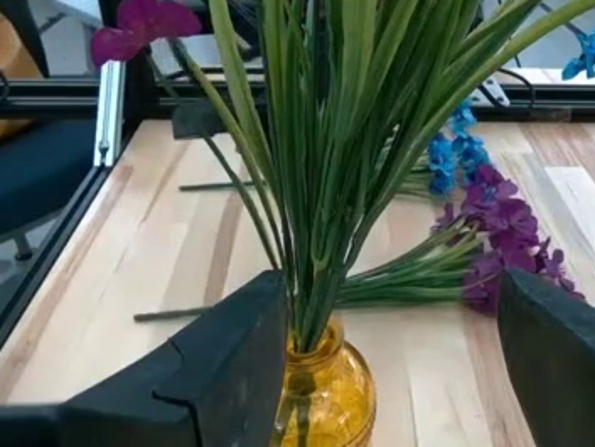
How far off is the spot at pixel <585, 353> from the spot at pixel <260, 323> in inches? Format: JSON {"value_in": 1.8}
how far is it the spot at pixel <42, 68> to the spot at pixel <58, 144>
Measure in inches. Format: JSON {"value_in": 10.2}
Camera-to-spot at pixel <42, 68> range in inches? Format: JSON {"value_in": 52.1}
Order the spot at pixel <27, 110> and the spot at pixel <58, 144> by distance to the camera: which is closest? Format: JSON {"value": "spot at pixel <27, 110>"}
